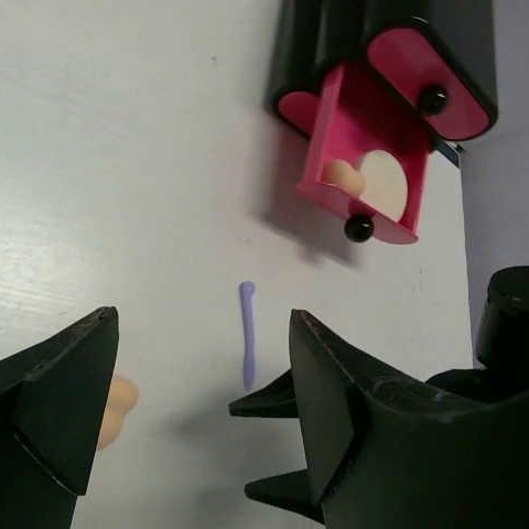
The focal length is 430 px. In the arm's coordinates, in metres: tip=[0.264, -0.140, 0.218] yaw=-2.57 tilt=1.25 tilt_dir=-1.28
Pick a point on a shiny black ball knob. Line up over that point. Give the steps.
Shiny black ball knob: at (359, 228)
Where the gripper would land: (23, 350)
Gap right in the picture ≈ 0.290 m
Gap up in the picture ≈ 0.136 m
Picture right, in the arm's axes = (cos(yaw), sin(yaw)) = (cos(-2.57), sin(-2.57)) = (-0.841, -0.541)
Picture up, in the arm's axes = (-sin(yaw), cos(yaw)) = (0.541, -0.841)
Move = gap right · picture right + gap up · picture up = 0.290 · (-0.841, -0.541) + 0.136 · (0.541, -0.841) = (-0.170, -0.271) m
Target = tip + move = (0.264, -0.140) + (-0.170, -0.271) = (0.094, -0.411) m
Distance to move = √((-0.170)² + (-0.271)²) = 0.320 m
Lined up already (within 0.02 m)? 0.320 ≥ 0.02, so no
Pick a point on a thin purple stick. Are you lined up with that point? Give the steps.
Thin purple stick: at (246, 289)
Where the gripper would land: (23, 350)
Gap right in the picture ≈ 0.202 m
Gap up in the picture ≈ 0.071 m
Picture right, in the arm's axes = (cos(yaw), sin(yaw)) = (cos(-2.57), sin(-2.57)) = (-0.841, -0.541)
Picture up, in the arm's axes = (-sin(yaw), cos(yaw)) = (0.541, -0.841)
Move = gap right · picture right + gap up · picture up = 0.202 · (-0.841, -0.541) + 0.071 · (0.541, -0.841) = (-0.131, -0.169) m
Target = tip + move = (0.264, -0.140) + (-0.131, -0.169) = (0.133, -0.309) m
Distance to move = √((-0.131)² + (-0.169)²) = 0.214 m
Lined up (within 0.02 m)? 0.214 ≥ 0.02, so no
